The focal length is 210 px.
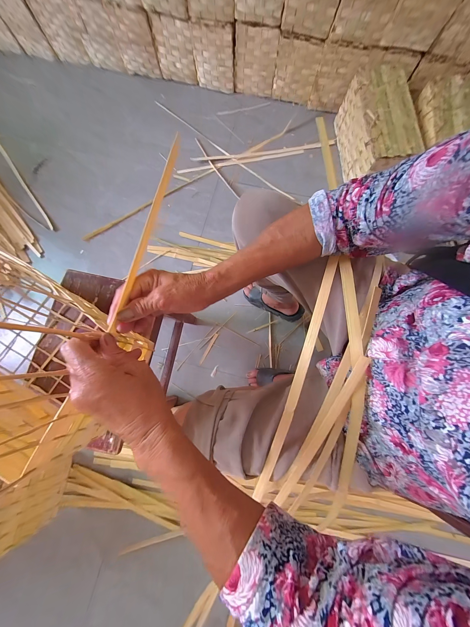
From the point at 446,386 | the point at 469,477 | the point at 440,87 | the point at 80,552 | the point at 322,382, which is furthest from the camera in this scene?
the point at 440,87

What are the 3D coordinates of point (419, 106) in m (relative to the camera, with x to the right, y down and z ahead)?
(0.694, -0.777, 0.777)

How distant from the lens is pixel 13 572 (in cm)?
63.8

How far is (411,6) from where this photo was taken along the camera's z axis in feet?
2.19

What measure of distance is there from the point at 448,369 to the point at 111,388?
0.32 meters

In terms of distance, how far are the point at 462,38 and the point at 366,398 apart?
1283 mm

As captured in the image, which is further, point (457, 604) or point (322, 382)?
point (322, 382)

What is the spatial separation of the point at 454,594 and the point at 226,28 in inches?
59.50

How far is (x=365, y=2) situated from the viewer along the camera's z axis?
674 mm

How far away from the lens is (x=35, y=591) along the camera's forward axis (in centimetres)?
63.6

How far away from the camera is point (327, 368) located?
0.35 m

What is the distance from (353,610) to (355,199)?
369 mm

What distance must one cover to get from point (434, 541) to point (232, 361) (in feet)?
2.88

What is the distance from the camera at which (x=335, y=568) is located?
0.18 meters

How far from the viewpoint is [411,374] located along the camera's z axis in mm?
247

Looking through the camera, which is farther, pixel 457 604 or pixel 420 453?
pixel 420 453

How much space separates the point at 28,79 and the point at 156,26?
2.508 ft

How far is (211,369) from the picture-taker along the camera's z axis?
2.494ft

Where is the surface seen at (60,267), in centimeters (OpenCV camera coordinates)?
(-71.5, -19.0, 85.0)

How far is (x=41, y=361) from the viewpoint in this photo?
401mm

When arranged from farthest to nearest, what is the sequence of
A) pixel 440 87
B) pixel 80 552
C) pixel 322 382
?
pixel 440 87 → pixel 80 552 → pixel 322 382

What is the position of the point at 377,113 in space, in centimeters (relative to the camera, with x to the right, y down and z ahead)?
(50.3, -70.9, 73.2)

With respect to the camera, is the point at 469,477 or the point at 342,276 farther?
the point at 342,276
